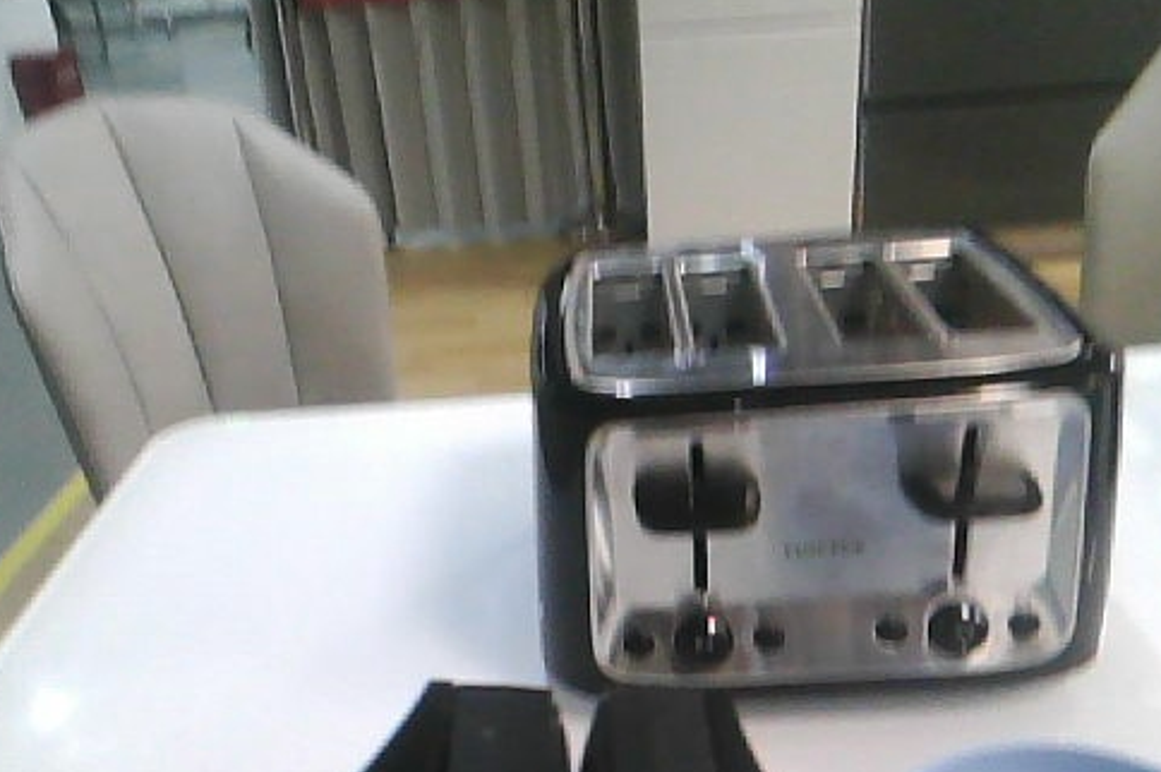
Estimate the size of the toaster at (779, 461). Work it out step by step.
Real size: about 24.5 cm
Endpoints: (538, 469), (1116, 450)
Apparent size = sqrt((1116 - 538)^2 + (469 - 450)^2) = 578 px
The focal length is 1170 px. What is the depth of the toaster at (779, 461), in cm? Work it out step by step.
Distance = focal length * real size / apparent size = 1170 * 24.5 / 578 = 49.6 cm
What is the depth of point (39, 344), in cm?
138.3
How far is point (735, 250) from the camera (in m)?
0.65
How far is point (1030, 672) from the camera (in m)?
0.55
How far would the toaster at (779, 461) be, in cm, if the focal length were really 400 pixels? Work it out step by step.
Distance = focal length * real size / apparent size = 400 * 24.5 / 578 = 17.0 cm
